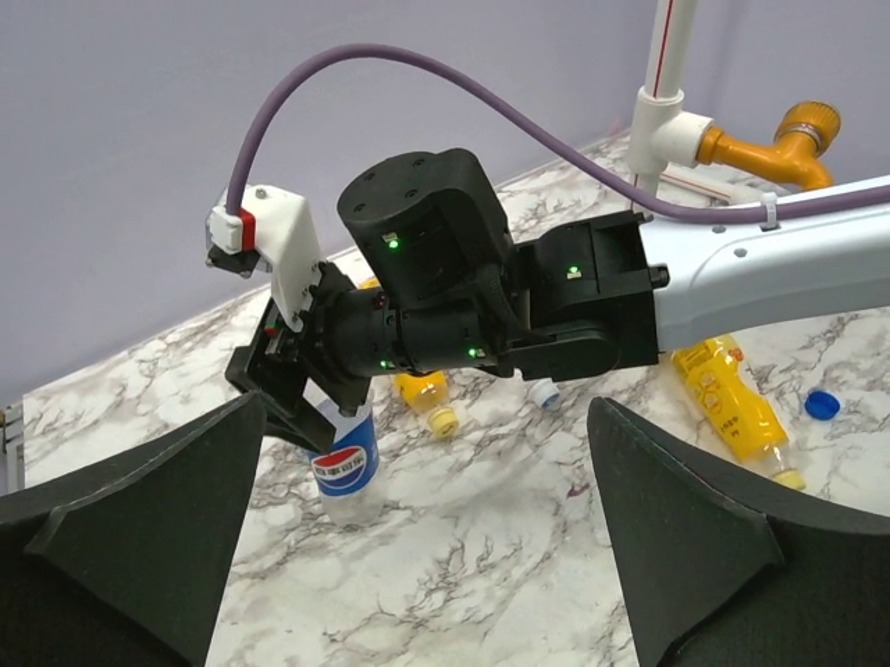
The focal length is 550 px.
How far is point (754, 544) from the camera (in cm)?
6.9
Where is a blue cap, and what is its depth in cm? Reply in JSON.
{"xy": [821, 406], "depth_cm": 57.6}
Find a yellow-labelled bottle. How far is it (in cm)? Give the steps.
Pixel: (740, 413)
Opposite edges: (717, 431), (768, 404)
Size in pixels = sqrt((768 - 717)^2 + (431 - 404)^2) = 58 px
Real size: about 5.4 cm
Distance from the camera = focal length * real size / size in pixels = 550 * 5.4 / 58 = 51.2 cm
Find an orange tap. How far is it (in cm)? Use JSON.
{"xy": [808, 131], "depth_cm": 38.6}
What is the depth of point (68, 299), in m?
0.683
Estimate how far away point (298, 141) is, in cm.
71.3
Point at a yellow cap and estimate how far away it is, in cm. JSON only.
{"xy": [442, 423], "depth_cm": 58.3}
